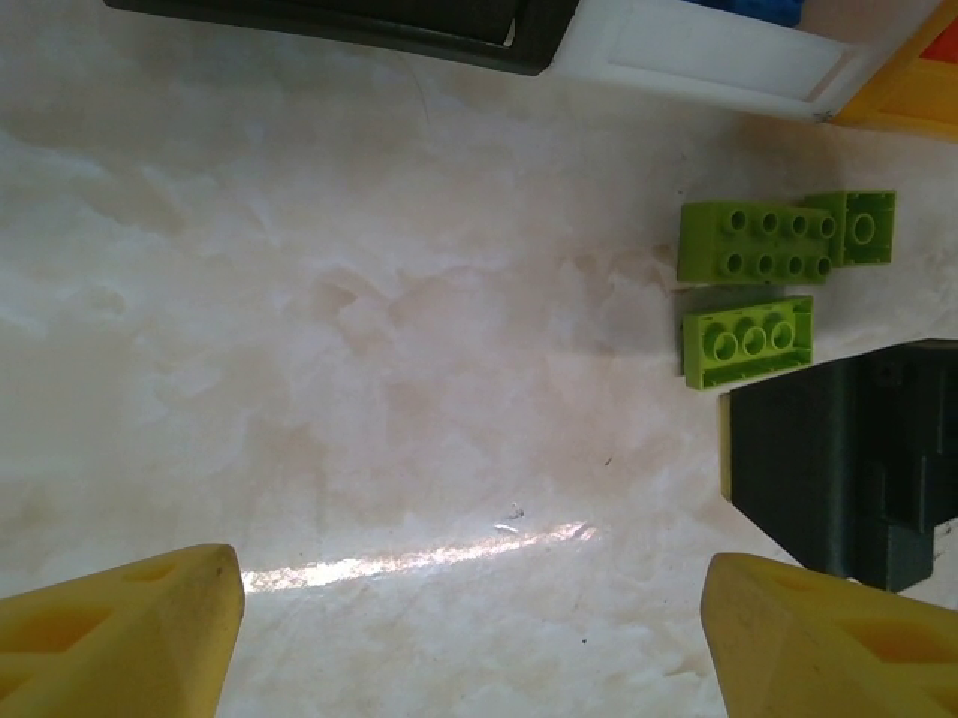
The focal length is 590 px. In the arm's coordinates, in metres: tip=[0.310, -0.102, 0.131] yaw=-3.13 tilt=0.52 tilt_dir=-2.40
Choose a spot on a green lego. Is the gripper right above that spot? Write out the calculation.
Green lego: at (734, 344)
Spot straight below the gripper: (337, 425)
Offset right in the picture ~ 0.162 m
Offset up in the picture ~ 0.025 m
Picture right, in the arm's axes = (cos(yaw), sin(yaw)) = (cos(-3.13), sin(-3.13)) = (-1.000, -0.012)
Picture up, in the arm's axes = (-sin(yaw), cos(yaw)) = (0.012, -1.000)
Move = offset right * picture right + offset up * picture up = 0.162 * (-1.000, -0.012) + 0.025 * (0.012, -1.000) = (-0.162, -0.027) m
New position = tip + move = (0.310, -0.102) + (-0.162, -0.027) = (0.148, -0.129) m
Distance to move = sqrt((-0.162)**2 + (-0.027)**2) = 0.164 m
Lined up (within 0.02 m)? 0.164 >= 0.02, so no
